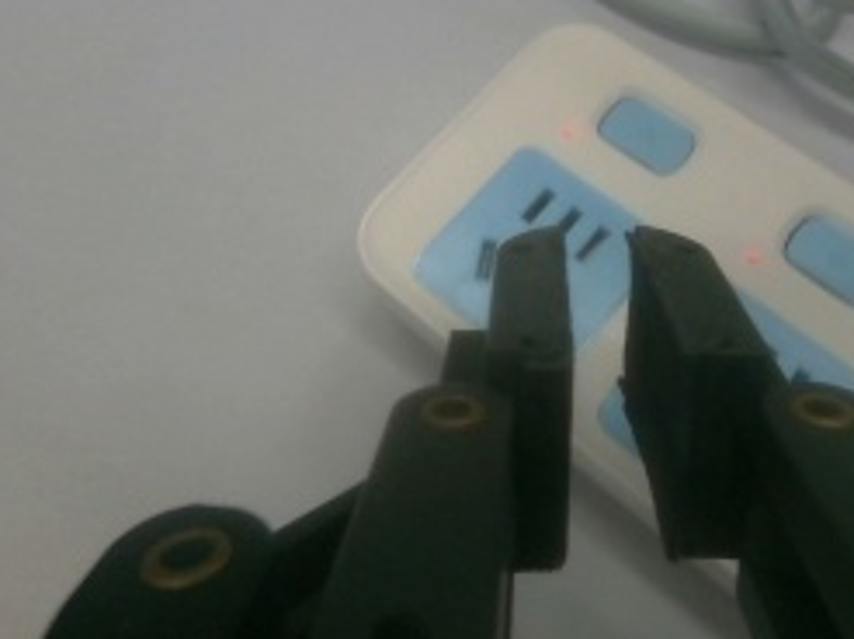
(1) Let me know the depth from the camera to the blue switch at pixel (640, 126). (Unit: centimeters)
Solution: 14.7 centimeters
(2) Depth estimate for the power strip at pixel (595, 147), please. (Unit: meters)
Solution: 0.146 meters
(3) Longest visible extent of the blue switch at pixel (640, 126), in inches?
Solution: 0.7 inches
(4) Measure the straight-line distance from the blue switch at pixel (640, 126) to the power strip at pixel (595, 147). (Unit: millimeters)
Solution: 10 millimeters
